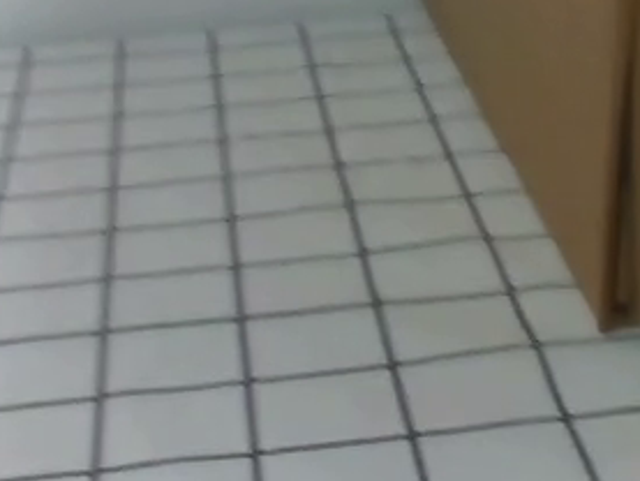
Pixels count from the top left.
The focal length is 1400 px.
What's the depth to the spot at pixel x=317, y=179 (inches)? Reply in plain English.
Seen from the camera, the spot at pixel x=317, y=179 lies at a depth of 23.3 in.

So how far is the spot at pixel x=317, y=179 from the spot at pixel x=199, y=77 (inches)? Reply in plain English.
The segment joining the spot at pixel x=317, y=179 and the spot at pixel x=199, y=77 has a length of 5.4 in.

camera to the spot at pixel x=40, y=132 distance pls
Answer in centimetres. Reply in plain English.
The camera sees the spot at pixel x=40, y=132 at a depth of 65.1 cm.

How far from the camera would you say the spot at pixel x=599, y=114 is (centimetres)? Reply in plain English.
The distance from the camera to the spot at pixel x=599, y=114 is 44.8 cm.

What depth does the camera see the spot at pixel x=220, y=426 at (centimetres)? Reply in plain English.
The spot at pixel x=220, y=426 has a depth from the camera of 43.6 cm.

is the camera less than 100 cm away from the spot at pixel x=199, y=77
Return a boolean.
True

